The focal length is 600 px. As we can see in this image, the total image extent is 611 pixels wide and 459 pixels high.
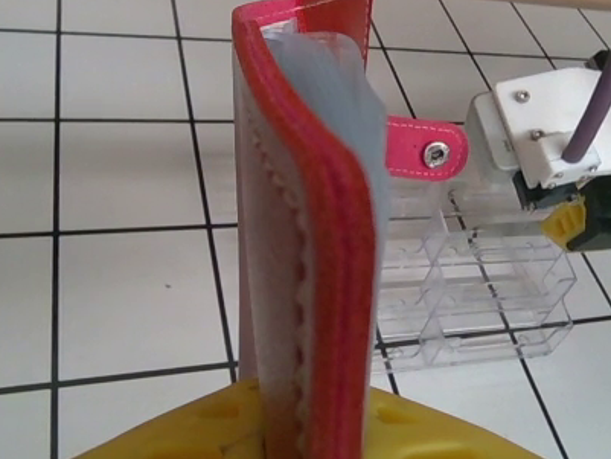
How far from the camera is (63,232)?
38.6cm

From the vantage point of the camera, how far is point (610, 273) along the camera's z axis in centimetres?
48.8

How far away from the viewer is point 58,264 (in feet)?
1.224

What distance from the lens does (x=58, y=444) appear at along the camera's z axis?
31.7 centimetres

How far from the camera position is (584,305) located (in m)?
0.463

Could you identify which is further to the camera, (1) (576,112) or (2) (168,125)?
(2) (168,125)

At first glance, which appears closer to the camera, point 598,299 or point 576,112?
point 576,112

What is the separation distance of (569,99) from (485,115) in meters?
0.036

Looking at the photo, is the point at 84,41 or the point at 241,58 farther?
the point at 84,41

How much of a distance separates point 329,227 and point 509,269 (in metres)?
0.445

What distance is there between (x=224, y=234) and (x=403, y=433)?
348 mm

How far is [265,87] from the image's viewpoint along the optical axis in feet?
0.200

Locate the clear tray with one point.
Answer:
[480, 302]

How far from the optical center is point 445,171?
0.206 metres

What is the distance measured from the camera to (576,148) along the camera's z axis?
227mm

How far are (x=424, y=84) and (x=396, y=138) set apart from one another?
401 millimetres

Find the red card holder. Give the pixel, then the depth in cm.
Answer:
(314, 209), 4.8 cm

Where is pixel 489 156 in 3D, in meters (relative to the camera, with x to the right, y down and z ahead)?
(0.081, -0.032, 0.266)

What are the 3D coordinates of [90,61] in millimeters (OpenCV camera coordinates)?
(-174, -136, 477)
